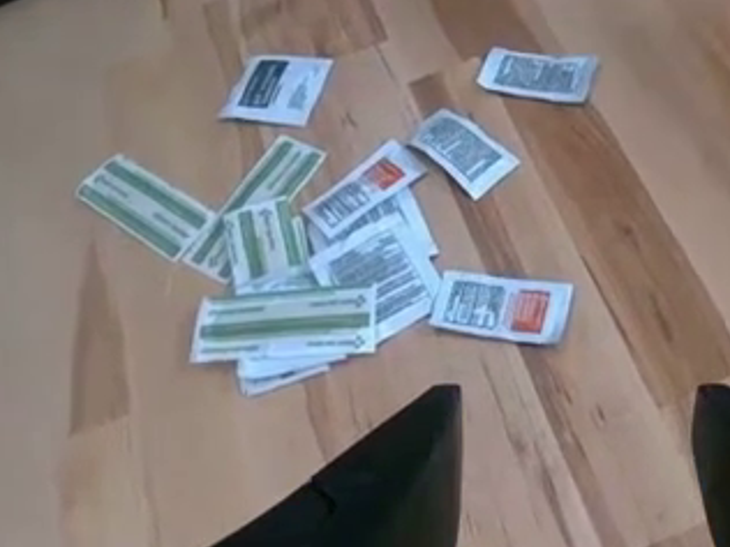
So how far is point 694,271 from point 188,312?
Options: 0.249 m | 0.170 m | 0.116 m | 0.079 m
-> 0.249 m
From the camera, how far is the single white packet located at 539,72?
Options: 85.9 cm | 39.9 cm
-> 39.9 cm
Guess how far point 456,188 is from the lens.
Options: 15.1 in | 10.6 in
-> 15.1 in
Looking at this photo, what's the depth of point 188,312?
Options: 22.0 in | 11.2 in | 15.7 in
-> 15.7 in
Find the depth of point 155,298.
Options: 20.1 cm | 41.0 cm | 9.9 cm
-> 41.0 cm
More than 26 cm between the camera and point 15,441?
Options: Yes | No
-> Yes
